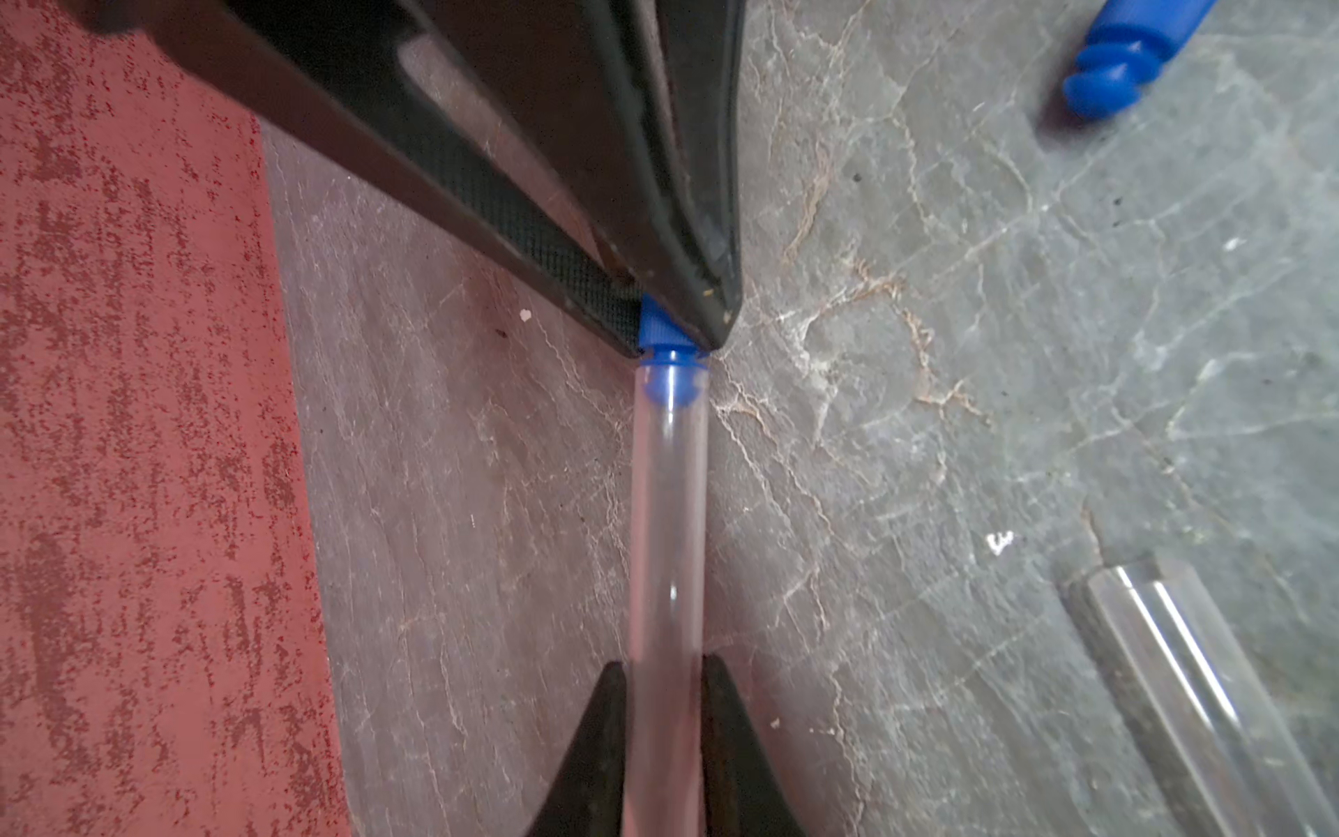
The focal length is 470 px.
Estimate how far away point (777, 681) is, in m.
0.14
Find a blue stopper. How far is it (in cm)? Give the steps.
Position in the image: (671, 350)
Opposite edges: (644, 354), (697, 348)
Apparent span = sqrt((697 - 644)^2 + (354 - 348)^2) = 53 px
Physical span ≈ 1.1 cm
Distance = focal length * physical span / apparent span = 470 * 1.1 / 53 = 9.8 cm
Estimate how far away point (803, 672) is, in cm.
13.6
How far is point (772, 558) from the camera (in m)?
0.14
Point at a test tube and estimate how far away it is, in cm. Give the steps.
Position in the image: (662, 748)
Opposite edges: (630, 575), (703, 577)
Apparent span = sqrt((703 - 630)^2 + (577 - 575)^2) = 73 px
Physical span ≈ 1.5 cm
Distance = focal length * physical span / apparent span = 470 * 1.5 / 73 = 9.7 cm
